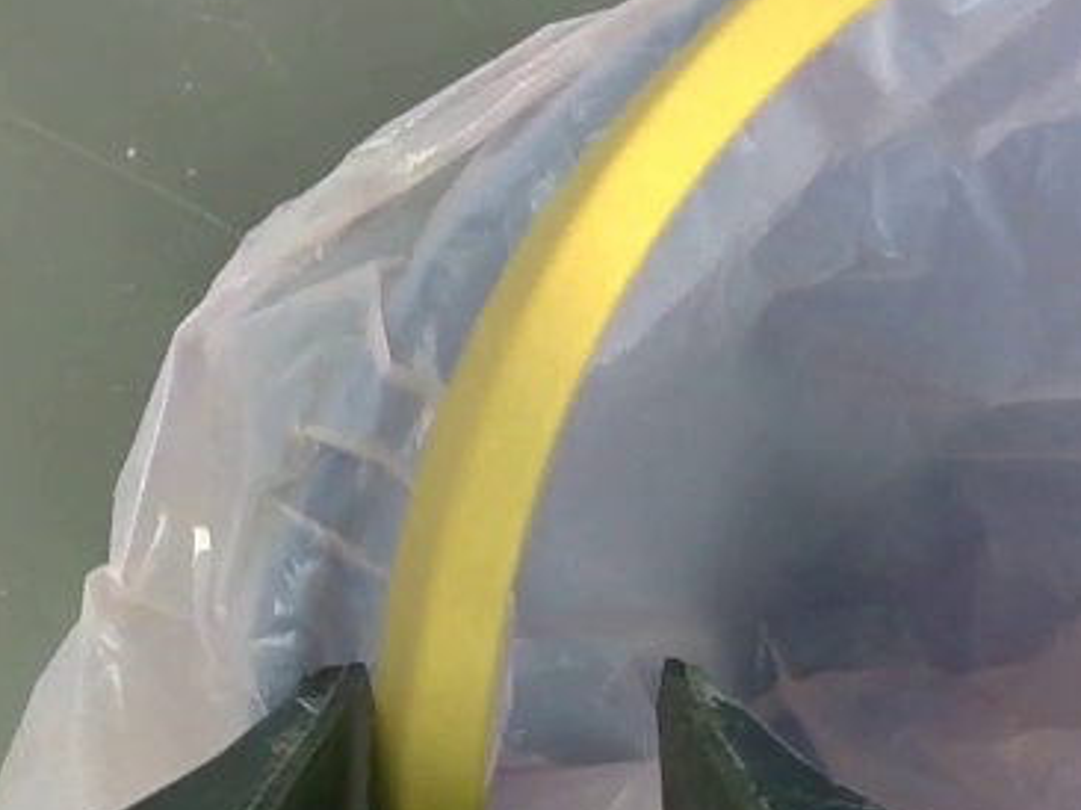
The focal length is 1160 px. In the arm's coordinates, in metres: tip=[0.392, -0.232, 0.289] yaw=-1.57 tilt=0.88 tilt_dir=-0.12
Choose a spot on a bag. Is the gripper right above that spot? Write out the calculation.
Bag: at (1011, 217)
Spot straight below the gripper: (407, 600)
Error right in the picture: about 0.093 m
Error up in the picture: about 0.076 m
Picture right, in the arm's axes = (cos(yaw), sin(yaw)) = (cos(-1.57), sin(-1.57)) = (0.001, -1.000)
Picture up, in the arm's axes = (-sin(yaw), cos(yaw)) = (1.000, 0.001)
Move = error right * picture right + error up * picture up = 0.093 * (0.001, -1.000) + 0.076 * (1.000, 0.001) = (0.076, -0.093) m
Target = tip + move = (0.392, -0.232) + (0.076, -0.093) = (0.468, -0.325) m
Length of the move = sqrt(0.076^2 + (-0.093)^2) = 0.120 m
Lined up (within 0.02 m)? 0.120 >= 0.02, so no
